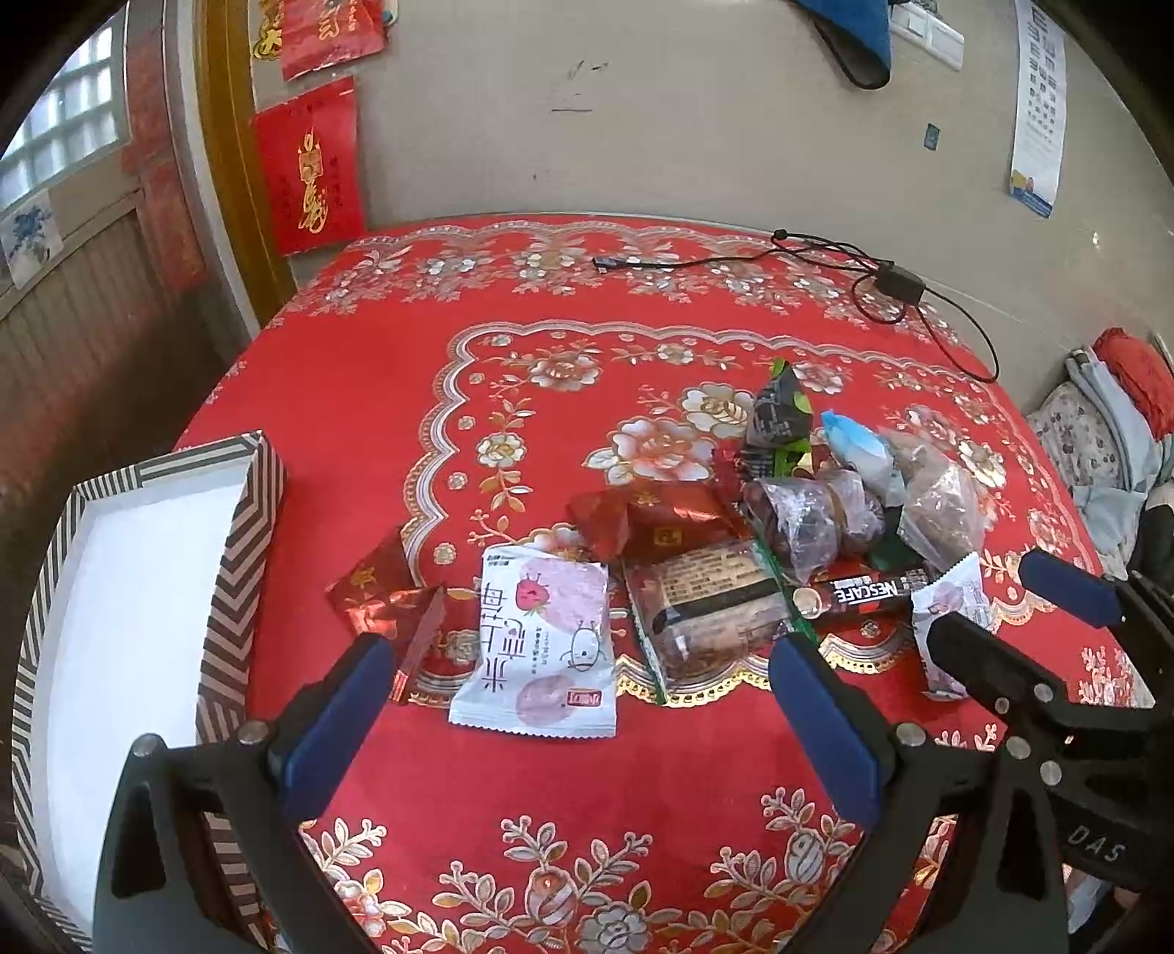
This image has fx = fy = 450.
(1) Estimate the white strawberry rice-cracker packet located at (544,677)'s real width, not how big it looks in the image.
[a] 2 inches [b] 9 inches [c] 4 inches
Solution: a
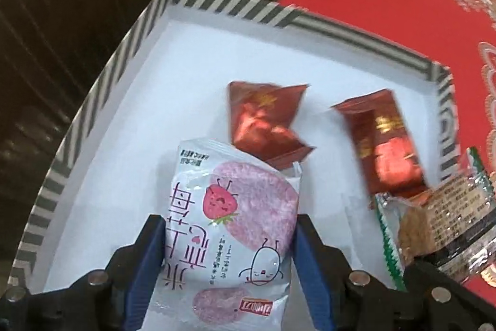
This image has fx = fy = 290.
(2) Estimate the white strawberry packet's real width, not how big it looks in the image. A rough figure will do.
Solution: 2 inches
